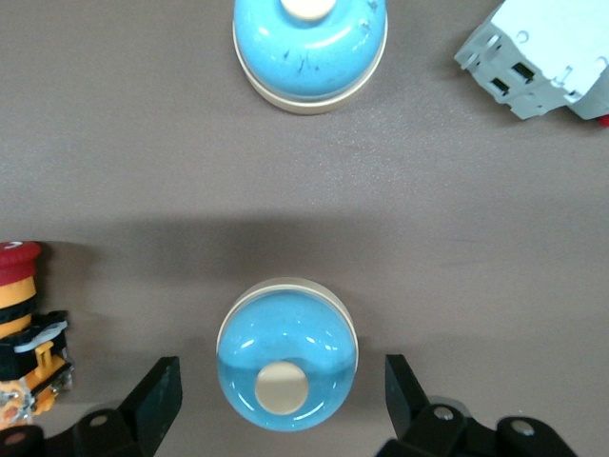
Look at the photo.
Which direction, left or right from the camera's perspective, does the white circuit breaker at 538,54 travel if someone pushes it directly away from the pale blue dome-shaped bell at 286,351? Right.
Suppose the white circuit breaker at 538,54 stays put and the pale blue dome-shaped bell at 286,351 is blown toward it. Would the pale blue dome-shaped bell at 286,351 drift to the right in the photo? Yes.
